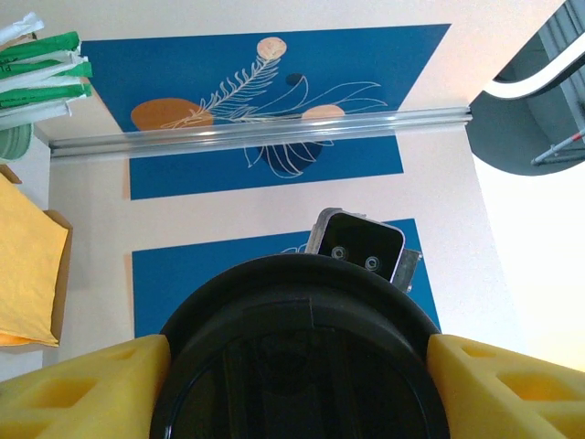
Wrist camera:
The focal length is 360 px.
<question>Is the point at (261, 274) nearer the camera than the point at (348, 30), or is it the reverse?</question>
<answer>point at (261, 274)</answer>
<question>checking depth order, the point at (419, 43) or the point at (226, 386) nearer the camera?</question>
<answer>point at (226, 386)</answer>
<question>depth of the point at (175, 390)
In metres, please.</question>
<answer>0.085</answer>
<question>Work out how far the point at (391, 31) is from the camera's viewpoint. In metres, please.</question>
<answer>0.606</answer>
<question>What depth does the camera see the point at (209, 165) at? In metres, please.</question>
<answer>0.802</answer>
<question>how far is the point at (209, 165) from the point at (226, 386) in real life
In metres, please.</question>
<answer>0.752</answer>
